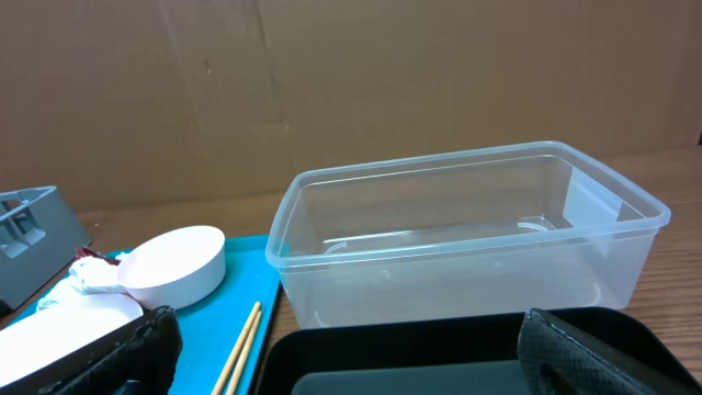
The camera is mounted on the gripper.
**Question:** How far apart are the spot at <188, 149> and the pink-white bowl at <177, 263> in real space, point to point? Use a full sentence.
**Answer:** The pink-white bowl at <177, 263> lies at a distance from the spot at <188, 149> of about 26.7 cm.

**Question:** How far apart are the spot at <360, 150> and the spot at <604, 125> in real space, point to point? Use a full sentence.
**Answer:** The spot at <604, 125> lies at a distance from the spot at <360, 150> of about 39.0 cm.

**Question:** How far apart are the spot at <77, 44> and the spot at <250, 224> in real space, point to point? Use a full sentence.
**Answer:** The spot at <250, 224> lies at a distance from the spot at <77, 44> of about 39.4 cm.

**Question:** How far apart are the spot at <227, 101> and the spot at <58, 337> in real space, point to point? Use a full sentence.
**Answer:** The spot at <58, 337> lies at a distance from the spot at <227, 101> of about 38.4 cm.

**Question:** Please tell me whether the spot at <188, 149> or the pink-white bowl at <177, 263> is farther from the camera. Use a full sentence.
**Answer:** Of the spot at <188, 149> and the pink-white bowl at <177, 263>, the camera is farther from the spot at <188, 149>.

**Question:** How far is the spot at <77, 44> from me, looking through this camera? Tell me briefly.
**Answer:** The depth of the spot at <77, 44> is 55.5 cm.

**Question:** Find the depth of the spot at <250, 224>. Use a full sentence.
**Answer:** Along the camera's viewing axis, the spot at <250, 224> is 55.3 cm out.

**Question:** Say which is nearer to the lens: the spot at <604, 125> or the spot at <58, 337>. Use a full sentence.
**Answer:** Comparing how far the spot at <604, 125> and the spot at <58, 337> are from the camera, the nearer is the spot at <58, 337>.

